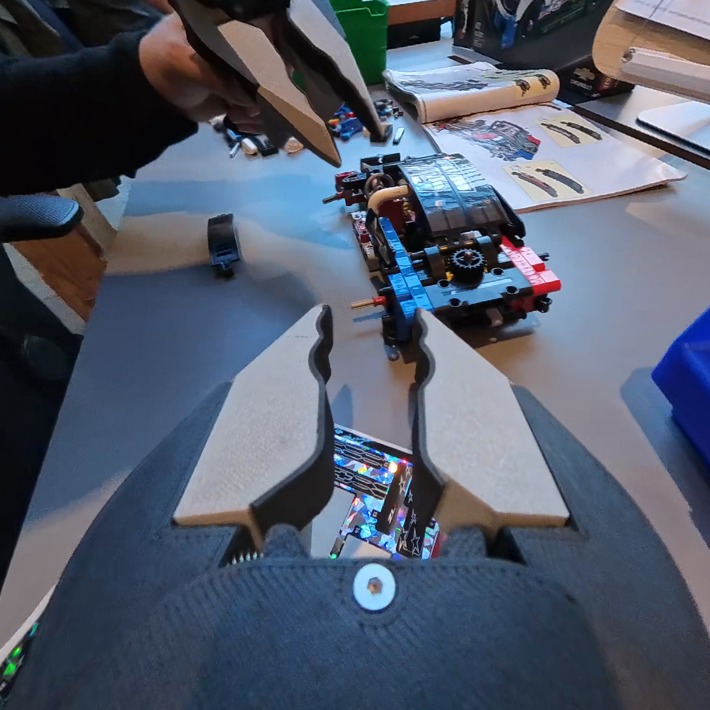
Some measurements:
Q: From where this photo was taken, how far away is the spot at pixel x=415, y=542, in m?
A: approximately 0.158 m
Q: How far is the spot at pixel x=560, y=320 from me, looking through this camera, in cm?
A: approximately 22.7 cm
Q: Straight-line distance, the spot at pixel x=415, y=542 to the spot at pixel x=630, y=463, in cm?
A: approximately 11.2 cm
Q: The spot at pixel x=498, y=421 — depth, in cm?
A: approximately 8.1 cm
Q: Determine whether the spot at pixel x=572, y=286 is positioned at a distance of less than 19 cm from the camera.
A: no
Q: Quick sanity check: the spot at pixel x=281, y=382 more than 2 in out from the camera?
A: yes
